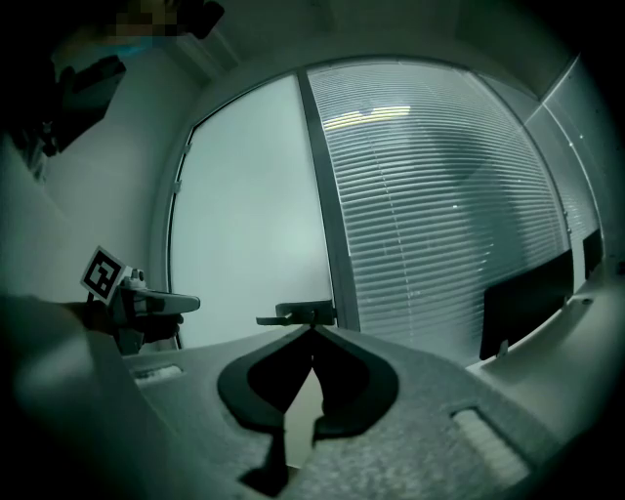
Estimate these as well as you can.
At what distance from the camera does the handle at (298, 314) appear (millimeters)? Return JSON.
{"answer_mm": 403}
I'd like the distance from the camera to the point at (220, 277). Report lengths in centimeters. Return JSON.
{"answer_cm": 52.7}
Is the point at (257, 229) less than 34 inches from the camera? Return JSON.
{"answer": true}
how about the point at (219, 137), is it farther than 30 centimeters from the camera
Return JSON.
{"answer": true}
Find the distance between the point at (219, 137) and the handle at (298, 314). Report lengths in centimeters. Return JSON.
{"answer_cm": 101.7}
